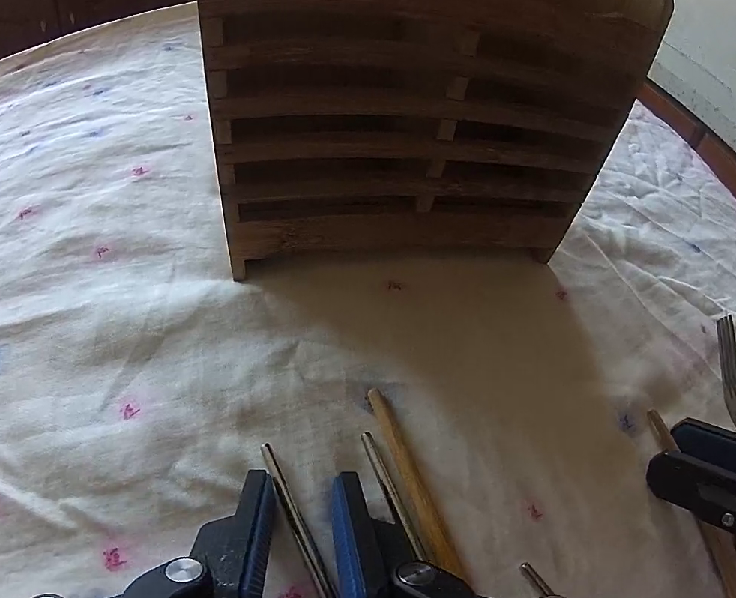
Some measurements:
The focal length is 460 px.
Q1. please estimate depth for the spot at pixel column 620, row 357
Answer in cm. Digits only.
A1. 17.3

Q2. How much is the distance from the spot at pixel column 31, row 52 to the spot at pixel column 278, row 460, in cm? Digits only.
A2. 39.5

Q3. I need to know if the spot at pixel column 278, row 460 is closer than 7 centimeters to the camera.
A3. No.

